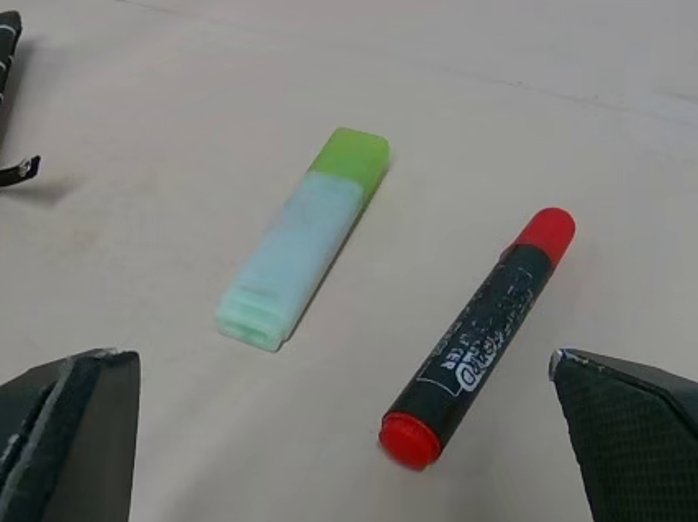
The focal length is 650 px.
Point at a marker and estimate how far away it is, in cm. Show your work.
Pixel: (480, 336)
Endpoints: (455, 320), (505, 351)
Size in the image = √((505 - 455)² + (351 - 320)²) = 59 px
Actual size ≈ 1.7 cm
Distance = focal length · actual size / size in the image = 650 · 1.7 / 59 = 18.7 cm
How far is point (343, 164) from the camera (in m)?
0.253
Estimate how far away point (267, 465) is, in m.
0.178
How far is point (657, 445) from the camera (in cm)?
7.4
